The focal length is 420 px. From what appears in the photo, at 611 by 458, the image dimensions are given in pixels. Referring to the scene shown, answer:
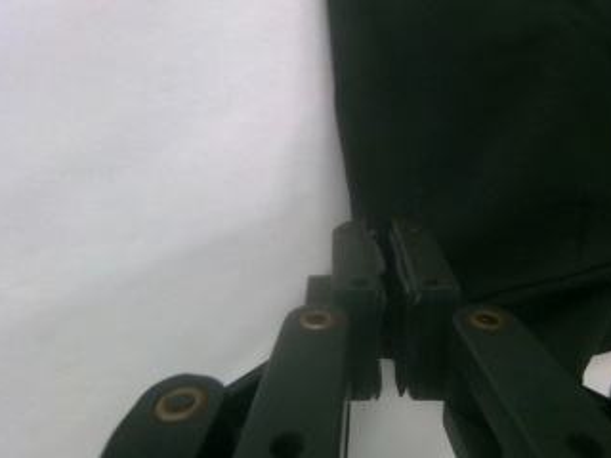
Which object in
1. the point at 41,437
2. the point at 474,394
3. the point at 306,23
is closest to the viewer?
the point at 474,394

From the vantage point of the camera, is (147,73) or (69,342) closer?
(69,342)

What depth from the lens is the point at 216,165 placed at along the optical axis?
0.13 meters

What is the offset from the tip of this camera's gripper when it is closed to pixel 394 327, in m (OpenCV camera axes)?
(0.000, 0.013, -0.027)

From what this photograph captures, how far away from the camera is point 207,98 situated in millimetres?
133

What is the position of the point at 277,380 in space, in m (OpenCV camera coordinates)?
(-0.004, 0.021, 0.058)

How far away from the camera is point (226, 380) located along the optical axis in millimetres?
109

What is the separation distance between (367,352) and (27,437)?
79 millimetres

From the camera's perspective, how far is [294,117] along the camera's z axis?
5.46 inches

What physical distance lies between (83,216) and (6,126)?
0.03m

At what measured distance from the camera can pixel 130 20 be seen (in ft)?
0.44

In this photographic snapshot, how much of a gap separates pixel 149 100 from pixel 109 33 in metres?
0.03

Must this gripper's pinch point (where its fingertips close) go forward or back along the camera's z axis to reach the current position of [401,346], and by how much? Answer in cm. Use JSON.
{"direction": "back", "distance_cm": 3.1}

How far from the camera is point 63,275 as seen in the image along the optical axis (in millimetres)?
108

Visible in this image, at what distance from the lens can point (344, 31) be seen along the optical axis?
14.3 cm

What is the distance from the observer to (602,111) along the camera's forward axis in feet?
0.54

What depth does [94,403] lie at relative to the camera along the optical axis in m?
0.10

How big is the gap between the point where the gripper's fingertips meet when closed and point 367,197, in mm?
18

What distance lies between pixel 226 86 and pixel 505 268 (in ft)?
0.35

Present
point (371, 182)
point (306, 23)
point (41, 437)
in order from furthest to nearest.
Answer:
point (306, 23) > point (371, 182) > point (41, 437)

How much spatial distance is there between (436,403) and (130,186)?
10.5 cm

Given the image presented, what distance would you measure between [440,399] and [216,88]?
11.1cm

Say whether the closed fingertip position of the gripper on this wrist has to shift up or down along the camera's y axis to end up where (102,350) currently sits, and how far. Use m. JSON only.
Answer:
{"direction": "down", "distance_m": 0.022}

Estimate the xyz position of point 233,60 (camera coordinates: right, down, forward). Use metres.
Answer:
(-0.023, -0.056, 0.140)

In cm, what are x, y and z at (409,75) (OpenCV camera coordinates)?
(3.7, -5.4, 14.4)

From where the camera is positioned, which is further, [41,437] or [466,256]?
[466,256]

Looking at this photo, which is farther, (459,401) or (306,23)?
(306,23)
